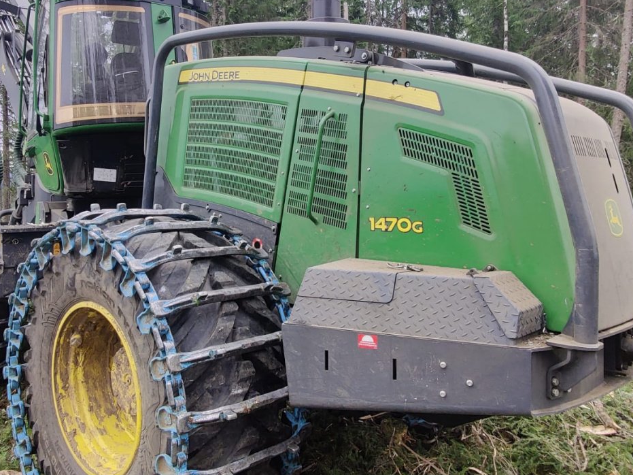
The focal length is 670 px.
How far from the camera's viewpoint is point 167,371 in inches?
96.4

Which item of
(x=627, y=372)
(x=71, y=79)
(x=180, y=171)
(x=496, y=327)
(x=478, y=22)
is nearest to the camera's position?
(x=496, y=327)

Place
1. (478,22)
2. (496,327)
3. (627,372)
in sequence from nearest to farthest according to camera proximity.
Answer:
(496,327), (627,372), (478,22)

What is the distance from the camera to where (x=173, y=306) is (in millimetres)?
2527

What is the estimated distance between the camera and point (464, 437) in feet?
12.7

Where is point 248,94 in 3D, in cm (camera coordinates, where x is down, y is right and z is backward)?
(-72, -35, -332)

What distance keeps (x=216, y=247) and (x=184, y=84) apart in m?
1.26

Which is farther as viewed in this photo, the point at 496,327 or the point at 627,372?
the point at 627,372

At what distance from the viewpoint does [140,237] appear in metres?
2.88

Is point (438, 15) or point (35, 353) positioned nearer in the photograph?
point (35, 353)

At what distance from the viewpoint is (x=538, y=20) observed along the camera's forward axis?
2335cm

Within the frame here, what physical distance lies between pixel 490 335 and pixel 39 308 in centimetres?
214

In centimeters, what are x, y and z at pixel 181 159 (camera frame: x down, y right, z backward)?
(-44, -76, -370)

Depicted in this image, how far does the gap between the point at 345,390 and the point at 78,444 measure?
1.42 m

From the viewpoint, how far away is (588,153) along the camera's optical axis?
9.74 ft

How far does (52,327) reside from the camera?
124 inches

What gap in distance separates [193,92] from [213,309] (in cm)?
148

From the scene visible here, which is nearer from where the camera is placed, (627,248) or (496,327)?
(496,327)

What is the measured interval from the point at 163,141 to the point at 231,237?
3.37 feet

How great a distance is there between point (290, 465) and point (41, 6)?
4011 millimetres

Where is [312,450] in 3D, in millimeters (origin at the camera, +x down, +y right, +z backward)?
(1088, -31, -3520)

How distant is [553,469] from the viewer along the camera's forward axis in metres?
3.63

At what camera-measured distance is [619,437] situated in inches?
166
